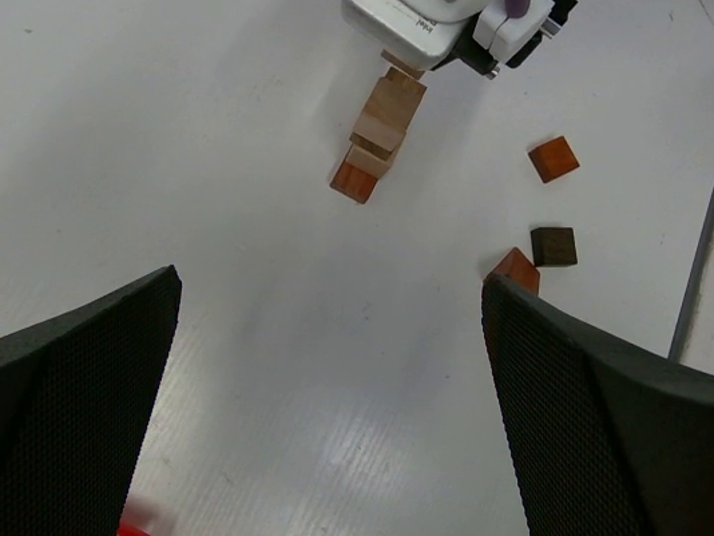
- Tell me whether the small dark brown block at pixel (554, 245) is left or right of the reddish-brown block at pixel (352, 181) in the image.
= right
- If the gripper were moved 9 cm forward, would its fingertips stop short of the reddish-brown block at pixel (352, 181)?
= Yes.
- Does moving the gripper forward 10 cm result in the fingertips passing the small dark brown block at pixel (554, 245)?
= No.
